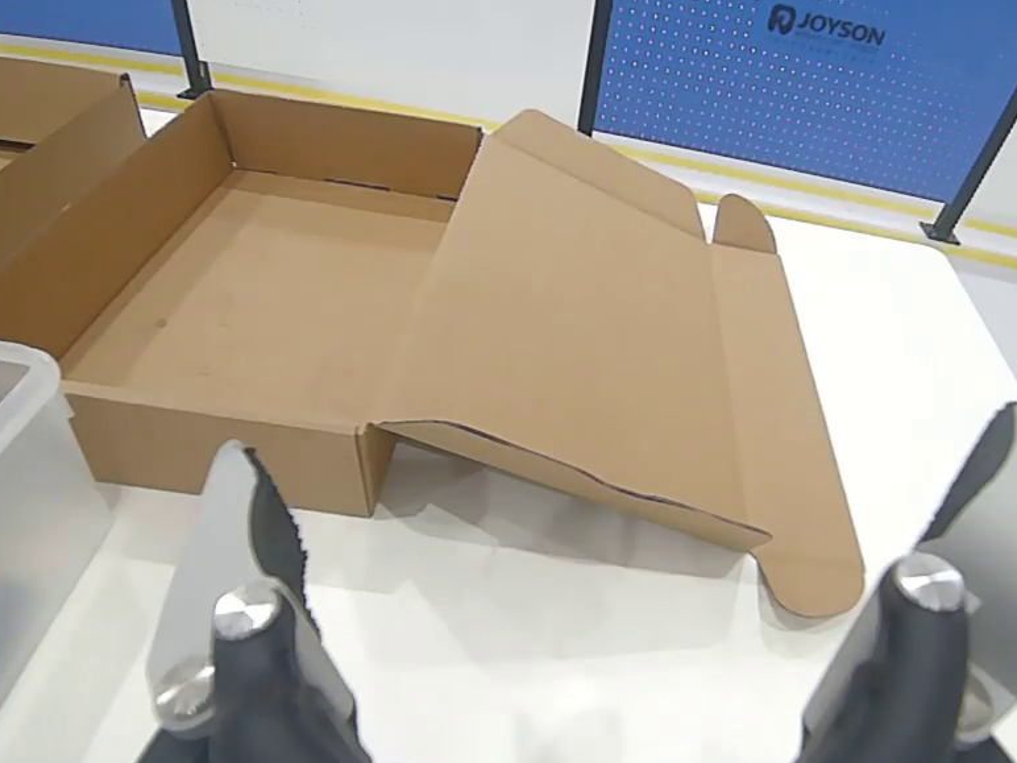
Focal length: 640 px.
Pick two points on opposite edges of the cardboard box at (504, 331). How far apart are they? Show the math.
Real size ≈ 47.7 cm
Edge pixels: (28, 240), (814, 391)
Apparent size = sqrt((814 - 28)^2 + (391 - 240)^2) = 800 px
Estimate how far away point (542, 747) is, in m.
0.256
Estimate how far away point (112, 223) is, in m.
0.383
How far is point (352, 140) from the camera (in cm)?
49.6
